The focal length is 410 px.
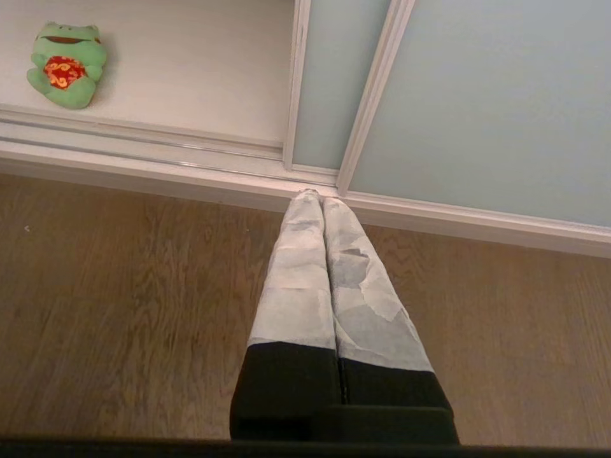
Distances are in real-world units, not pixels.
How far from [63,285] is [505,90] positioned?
0.73 m

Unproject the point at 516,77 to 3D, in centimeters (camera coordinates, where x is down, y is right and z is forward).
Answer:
(-17.8, 24.6, 49.3)

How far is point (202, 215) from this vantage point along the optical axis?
2.507 ft

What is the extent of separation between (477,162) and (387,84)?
20.9 centimetres

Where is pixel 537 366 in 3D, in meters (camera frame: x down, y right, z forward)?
(0.236, 0.396, 0.722)

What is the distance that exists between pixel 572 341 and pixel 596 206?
24.2cm

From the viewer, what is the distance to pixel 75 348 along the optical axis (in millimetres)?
633

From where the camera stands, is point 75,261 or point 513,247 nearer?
point 75,261

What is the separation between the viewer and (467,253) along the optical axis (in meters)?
0.80

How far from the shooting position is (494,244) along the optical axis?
815mm

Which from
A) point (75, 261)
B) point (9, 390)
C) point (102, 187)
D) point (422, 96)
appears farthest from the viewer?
point (102, 187)

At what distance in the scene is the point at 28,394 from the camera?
596 mm

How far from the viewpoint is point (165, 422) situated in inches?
23.82

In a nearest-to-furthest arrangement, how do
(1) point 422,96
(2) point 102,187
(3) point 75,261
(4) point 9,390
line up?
(1) point 422,96 < (4) point 9,390 < (3) point 75,261 < (2) point 102,187

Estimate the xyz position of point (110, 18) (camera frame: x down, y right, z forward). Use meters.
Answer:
(-0.453, -0.419, 0.850)

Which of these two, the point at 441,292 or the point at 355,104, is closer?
the point at 355,104

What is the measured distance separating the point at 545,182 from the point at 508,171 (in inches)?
2.67

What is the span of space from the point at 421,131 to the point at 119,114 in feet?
1.78

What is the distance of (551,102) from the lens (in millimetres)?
521

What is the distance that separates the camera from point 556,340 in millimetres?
748

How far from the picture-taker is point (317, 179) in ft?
2.43

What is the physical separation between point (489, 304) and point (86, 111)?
82.6 centimetres
